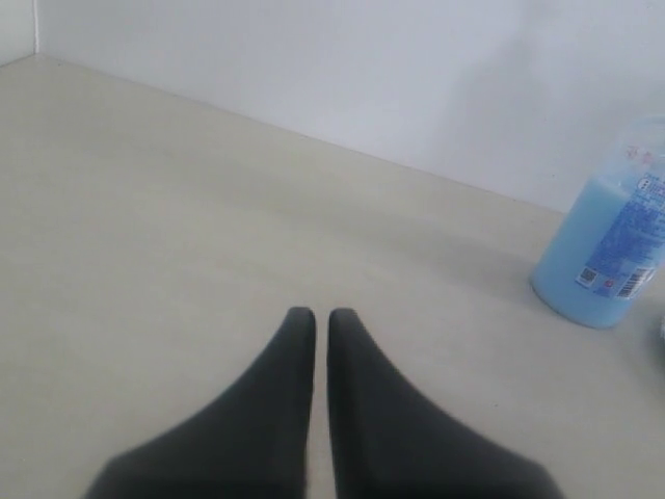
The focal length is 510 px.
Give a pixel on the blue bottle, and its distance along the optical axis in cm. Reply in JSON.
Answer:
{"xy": [610, 251], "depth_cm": 44.9}

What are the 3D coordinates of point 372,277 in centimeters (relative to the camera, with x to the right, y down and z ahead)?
(3.9, 4.7, 47.2)

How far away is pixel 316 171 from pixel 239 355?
1.039ft

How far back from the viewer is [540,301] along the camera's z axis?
50.8 cm

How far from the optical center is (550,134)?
0.64m

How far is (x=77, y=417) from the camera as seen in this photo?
0.951 ft

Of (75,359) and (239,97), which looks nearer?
(75,359)

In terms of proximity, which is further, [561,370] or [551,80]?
[551,80]

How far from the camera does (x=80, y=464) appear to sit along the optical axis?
0.27 metres

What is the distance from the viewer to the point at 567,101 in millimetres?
611

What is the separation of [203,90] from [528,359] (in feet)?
1.72

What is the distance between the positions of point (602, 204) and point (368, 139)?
12.64 inches

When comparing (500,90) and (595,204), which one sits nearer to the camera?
(595,204)

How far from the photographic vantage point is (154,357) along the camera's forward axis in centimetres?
33.7

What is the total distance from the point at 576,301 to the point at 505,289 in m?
0.06

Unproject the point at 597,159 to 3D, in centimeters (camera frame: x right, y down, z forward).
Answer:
(33.2, -8.3, 64.1)

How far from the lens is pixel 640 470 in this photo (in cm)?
36.0

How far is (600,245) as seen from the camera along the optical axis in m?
0.45
